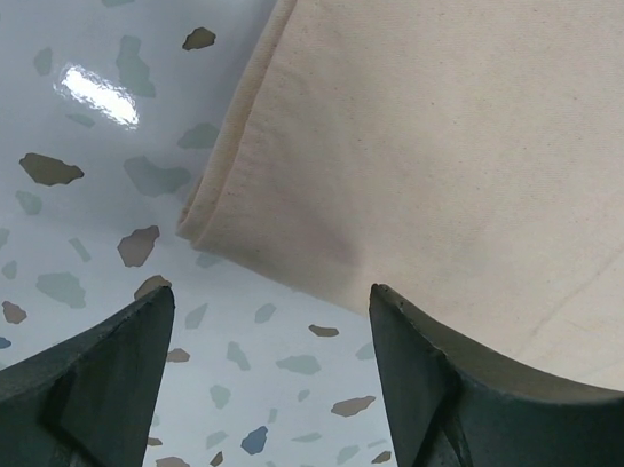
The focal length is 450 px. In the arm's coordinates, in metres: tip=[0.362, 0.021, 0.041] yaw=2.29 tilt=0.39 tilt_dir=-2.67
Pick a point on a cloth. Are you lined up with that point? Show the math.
Cloth: at (439, 136)
Where the gripper would land: (267, 247)
Gap right in the picture ≈ 0.062 m
Gap up in the picture ≈ 0.044 m
Picture right, in the arm's axes = (cos(yaw), sin(yaw)) = (cos(2.29), sin(2.29)) = (-0.659, 0.752)
Picture up, in the arm's axes = (-sin(yaw), cos(yaw)) = (-0.752, -0.659)
Move = gap right × picture right + gap up × picture up = 0.062 × (-0.659, 0.752) + 0.044 × (-0.752, -0.659) = (-0.074, 0.018) m
New position = tip + move = (0.362, 0.021) + (-0.074, 0.018) = (0.288, 0.039) m
Length of the move = √((-0.074)² + 0.018²) = 0.076 m
Lined up (within 0.02 m)? 0.076 ≥ 0.02, so no
